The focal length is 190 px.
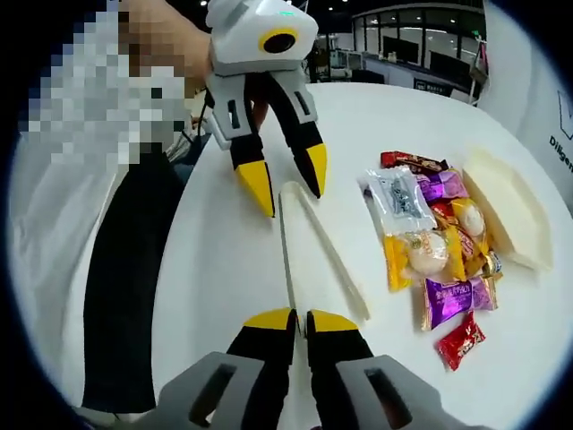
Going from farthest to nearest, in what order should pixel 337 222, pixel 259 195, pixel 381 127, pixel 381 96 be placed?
pixel 381 96 → pixel 381 127 → pixel 337 222 → pixel 259 195

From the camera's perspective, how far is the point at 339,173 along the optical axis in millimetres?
205

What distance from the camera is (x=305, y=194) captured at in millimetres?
189

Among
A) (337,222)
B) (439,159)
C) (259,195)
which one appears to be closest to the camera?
(259,195)

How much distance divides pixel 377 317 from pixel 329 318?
0.150 feet

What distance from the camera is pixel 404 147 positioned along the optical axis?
231 millimetres

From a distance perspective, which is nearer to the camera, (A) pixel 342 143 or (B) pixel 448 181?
(B) pixel 448 181

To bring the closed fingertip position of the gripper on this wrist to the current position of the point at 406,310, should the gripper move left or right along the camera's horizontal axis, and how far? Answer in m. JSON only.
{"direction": "right", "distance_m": 0.068}

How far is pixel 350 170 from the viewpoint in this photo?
0.679 ft

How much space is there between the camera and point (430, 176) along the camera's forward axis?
0.539 feet

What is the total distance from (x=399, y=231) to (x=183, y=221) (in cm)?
22.0

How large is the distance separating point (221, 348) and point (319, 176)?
0.163 m

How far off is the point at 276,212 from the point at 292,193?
0.092 feet

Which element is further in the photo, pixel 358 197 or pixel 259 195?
pixel 358 197

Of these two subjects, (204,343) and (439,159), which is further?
(439,159)

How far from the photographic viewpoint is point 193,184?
228 mm

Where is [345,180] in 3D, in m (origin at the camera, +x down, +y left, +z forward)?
(-0.046, -0.051, 0.197)

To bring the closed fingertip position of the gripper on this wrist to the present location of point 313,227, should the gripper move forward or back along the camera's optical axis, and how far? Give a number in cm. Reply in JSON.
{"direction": "forward", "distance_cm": 3.7}

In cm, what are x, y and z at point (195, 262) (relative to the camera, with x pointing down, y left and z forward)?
(3.7, 9.5, 15.5)

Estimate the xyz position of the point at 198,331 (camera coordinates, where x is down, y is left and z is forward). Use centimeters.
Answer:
(8.5, 7.9, 11.6)

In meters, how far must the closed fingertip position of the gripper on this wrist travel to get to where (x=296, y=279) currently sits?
0.021

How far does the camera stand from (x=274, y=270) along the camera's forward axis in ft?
0.474

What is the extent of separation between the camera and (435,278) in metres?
0.113

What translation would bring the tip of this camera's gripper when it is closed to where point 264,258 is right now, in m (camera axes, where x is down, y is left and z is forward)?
(-0.027, 0.039, 0.024)

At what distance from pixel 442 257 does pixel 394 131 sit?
0.243 meters

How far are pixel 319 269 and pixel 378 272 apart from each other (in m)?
0.046

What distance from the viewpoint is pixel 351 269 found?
138 millimetres
